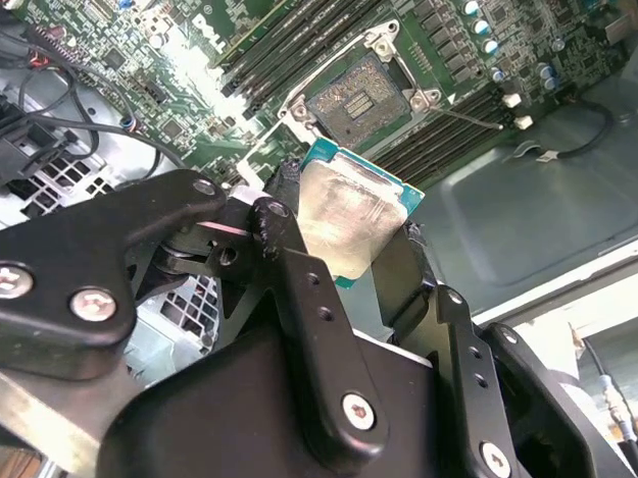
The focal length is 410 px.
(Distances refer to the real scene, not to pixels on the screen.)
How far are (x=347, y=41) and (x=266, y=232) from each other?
0.703 feet

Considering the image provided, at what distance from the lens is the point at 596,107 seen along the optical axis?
26.4 cm

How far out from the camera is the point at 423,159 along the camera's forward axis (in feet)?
1.031

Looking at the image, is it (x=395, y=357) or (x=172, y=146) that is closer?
(x=395, y=357)

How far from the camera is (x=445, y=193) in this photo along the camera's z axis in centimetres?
31.8

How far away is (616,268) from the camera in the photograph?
0.188 meters

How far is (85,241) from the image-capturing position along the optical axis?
0.070 metres

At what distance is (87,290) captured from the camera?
62 mm

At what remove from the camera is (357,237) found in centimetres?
15.2

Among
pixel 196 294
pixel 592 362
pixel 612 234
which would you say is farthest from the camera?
pixel 592 362

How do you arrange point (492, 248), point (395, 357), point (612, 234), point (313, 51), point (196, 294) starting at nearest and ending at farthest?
point (395, 357)
point (612, 234)
point (492, 248)
point (313, 51)
point (196, 294)

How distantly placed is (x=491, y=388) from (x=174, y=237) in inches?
3.12

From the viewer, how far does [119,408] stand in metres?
0.059

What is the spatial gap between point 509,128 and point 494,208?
0.067 m

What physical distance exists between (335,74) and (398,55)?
0.144ft

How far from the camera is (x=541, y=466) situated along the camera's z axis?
88 millimetres

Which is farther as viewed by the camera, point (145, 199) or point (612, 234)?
point (612, 234)

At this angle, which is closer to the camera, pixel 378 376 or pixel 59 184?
pixel 378 376

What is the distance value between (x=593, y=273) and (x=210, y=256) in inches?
7.12

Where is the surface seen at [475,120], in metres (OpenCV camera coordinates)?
(0.114, -0.087, 0.295)

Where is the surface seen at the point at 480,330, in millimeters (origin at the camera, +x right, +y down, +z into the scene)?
(46, 26, 115)

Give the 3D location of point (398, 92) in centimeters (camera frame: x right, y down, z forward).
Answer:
(5.6, -10.3, 28.4)

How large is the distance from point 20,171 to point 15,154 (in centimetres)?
1.2
